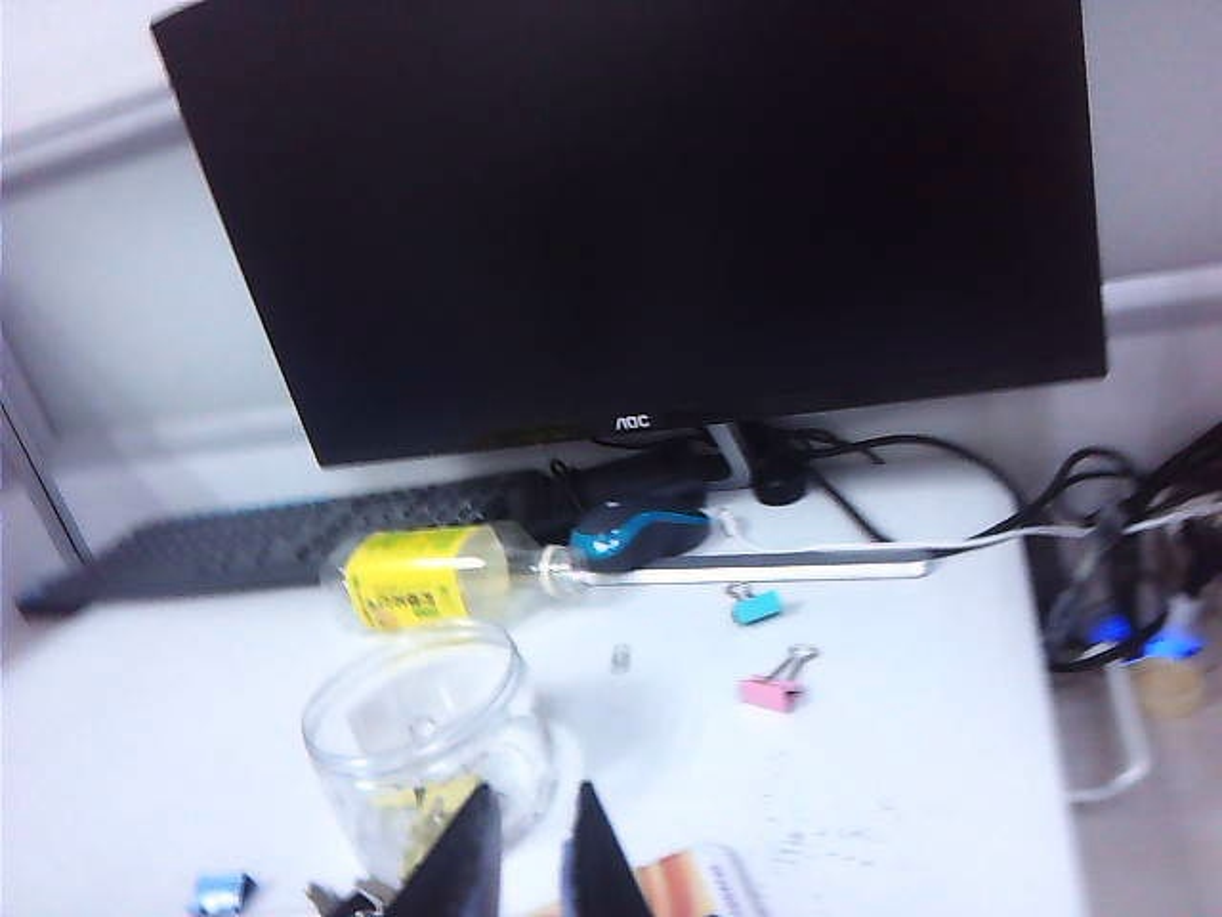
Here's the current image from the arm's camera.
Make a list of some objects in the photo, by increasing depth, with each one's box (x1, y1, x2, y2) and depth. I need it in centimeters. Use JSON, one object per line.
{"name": "pink binder clip", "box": [739, 644, 819, 713], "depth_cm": 40.7}
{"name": "clear glass jar", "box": [302, 621, 556, 885], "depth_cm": 43.5}
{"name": "blue binder clip", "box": [726, 583, 783, 627], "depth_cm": 47.6}
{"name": "white strip", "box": [577, 562, 930, 586], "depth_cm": 48.9}
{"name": "black cable", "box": [976, 447, 1138, 537], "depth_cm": 51.3}
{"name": "yellow labeled bottle", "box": [325, 522, 579, 630], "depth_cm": 53.5}
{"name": "black computer mouse", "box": [569, 497, 710, 573], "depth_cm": 54.7}
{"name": "black computer monitor", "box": [153, 0, 1106, 464], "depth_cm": 55.1}
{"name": "black cable", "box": [794, 430, 1027, 506], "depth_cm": 61.8}
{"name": "black keyboard", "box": [17, 472, 575, 615], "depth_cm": 70.4}

